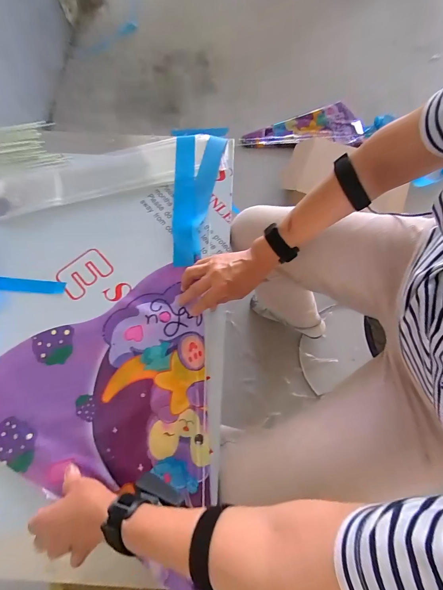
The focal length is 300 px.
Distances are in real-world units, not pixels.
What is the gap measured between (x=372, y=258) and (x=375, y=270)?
0.065ft

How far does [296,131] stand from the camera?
3.773ft

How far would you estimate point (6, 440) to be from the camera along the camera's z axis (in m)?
0.46

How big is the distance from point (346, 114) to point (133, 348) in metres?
1.26

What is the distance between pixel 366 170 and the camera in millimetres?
369

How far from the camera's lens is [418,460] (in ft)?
1.33

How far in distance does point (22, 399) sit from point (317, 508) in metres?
0.46

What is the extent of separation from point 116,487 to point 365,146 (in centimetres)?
57.6

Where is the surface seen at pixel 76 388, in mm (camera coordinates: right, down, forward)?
(-236, 153, 486)

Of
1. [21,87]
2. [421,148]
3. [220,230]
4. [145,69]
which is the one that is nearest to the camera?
[421,148]

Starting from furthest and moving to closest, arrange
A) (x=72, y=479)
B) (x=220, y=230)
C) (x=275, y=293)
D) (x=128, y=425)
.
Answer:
(x=275, y=293)
(x=220, y=230)
(x=128, y=425)
(x=72, y=479)

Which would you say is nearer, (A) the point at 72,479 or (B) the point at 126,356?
(A) the point at 72,479

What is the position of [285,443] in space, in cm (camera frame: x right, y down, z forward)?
(9.9, 23.1, 46.2)

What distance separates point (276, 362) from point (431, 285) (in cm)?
62.4

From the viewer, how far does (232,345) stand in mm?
941

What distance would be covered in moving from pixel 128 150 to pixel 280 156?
0.71m

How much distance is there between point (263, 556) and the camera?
0.767ft

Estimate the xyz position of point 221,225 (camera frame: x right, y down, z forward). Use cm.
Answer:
(0.0, -13.6, 57.9)

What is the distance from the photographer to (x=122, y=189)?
1.951ft

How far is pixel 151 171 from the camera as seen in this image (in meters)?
0.60

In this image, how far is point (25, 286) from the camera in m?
0.54

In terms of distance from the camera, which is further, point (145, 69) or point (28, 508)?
point (145, 69)

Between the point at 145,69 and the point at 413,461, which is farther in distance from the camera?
the point at 145,69
